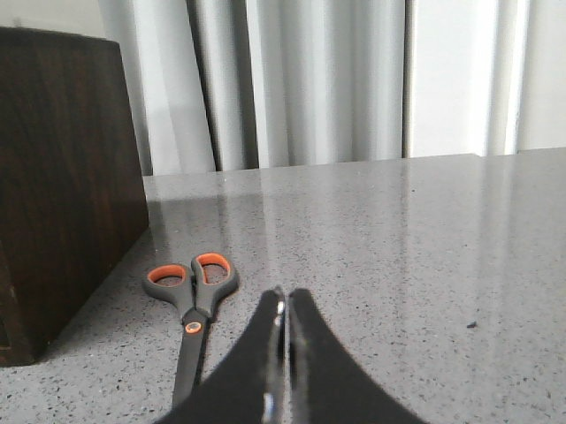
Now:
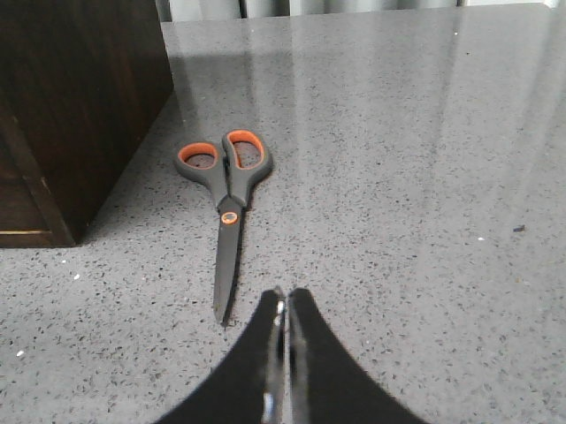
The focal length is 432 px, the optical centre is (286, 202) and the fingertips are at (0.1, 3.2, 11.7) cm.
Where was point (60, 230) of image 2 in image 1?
[20, 345]
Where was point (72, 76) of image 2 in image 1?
[55, 200]
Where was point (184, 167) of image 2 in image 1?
[152, 286]
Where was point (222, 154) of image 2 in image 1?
[190, 273]
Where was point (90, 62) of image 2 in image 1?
[73, 191]
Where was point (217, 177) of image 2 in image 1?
[184, 292]
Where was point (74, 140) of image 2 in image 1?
[48, 256]
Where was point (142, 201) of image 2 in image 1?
[107, 320]
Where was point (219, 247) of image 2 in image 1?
[181, 355]
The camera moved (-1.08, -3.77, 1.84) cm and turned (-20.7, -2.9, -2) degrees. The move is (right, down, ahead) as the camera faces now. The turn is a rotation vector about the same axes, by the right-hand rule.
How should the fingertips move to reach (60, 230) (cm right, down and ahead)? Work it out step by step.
Same point in image 1: (20, 345)
Lens distortion: small
Without the rotation = (20, 345) rotated by (20.7, 2.9, 2) degrees = (59, 174)
Parallax in y = 174 - 230 = -56 px
Pixels from centre = 174 - 202 = -28 px
Depth = (focal length * move down - pixels from centre * move ahead) / parallax = (432 * (-3.77) - (-28) * 1.84) / (-56) = (-1628.64 - (-51.52)) / (-56) = -1577.12 / (-56) = 28.2 cm
Right of the camera ≈ -14.6 cm
Down from the camera ≈ 1.8 cm
From the fingertips = (right, down, depth) - fingertips = (-14.6, 1.8, 28.2) - (0.1, 3.2, 11.7) = (-14.7, -1.4, 16.5) cm
Between the fingers? no
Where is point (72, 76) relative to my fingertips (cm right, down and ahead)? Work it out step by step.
Same point in image 1: (55, 200)
Lens distortion: small
Without the rotation = (55, 200) rotated by (20.7, 2.9, 2) degrees = (70, 30)
Parallax in y = 30 - 76 = -46 px
Pixels from centre = 30 - 202 = -172 px
Depth = (focal length * move down - pixels from centre * move ahead) / parallax = (432 * (-3.77) - (-172) * 1.84) / (-46) = (-1628.64 - (-316.48)) / (-46) = -1312.16 / (-46) = 28.5 cm
Right of the camera ≈ -13.9 cm
Down from the camera ≈ -8.3 cm
From the fingertips = (right, down, depth) - fingertips = (-13.9, -8.3, 28.5) - (0.1, 3.2, 11.7) = (-14.0, -11.5, 16.8) cm
Between the fingers? no
